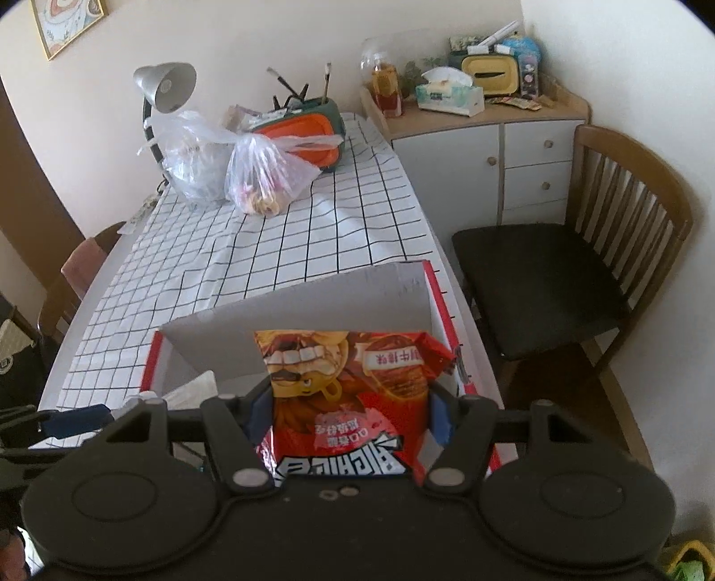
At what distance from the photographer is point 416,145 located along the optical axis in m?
0.714

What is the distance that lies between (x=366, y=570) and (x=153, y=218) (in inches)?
37.81

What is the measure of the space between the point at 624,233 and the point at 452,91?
22.27 inches

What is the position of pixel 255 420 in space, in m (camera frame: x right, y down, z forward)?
(-0.031, 0.038, 0.101)

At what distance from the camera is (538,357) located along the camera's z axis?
102.7 cm

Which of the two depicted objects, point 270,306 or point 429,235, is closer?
point 270,306

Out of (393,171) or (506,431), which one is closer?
(506,431)

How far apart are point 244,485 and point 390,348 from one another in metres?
0.080

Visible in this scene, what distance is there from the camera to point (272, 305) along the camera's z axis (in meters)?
0.301

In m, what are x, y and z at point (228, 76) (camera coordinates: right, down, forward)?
(-0.376, -0.697, 0.790)

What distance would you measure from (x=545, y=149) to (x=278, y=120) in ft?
2.239

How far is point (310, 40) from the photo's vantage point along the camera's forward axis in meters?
0.746

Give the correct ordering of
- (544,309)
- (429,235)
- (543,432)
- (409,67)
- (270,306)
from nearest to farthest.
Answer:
1. (543,432)
2. (270,306)
3. (429,235)
4. (544,309)
5. (409,67)

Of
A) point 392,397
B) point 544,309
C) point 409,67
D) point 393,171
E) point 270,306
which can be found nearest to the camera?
point 392,397

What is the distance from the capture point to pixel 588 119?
64.2 cm

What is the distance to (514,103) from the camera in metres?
0.709

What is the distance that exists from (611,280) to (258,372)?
2.839 ft

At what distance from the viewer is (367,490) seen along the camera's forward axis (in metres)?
0.054

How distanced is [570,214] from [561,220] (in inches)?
1.81

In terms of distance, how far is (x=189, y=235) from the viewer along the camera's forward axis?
0.654m

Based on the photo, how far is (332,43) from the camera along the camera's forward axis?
29.85 inches

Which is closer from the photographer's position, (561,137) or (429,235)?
(429,235)

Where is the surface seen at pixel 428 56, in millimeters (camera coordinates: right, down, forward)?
(235, -752, 787)
